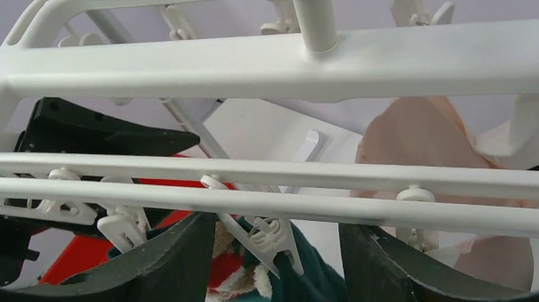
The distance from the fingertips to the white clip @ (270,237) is 2.8 cm.
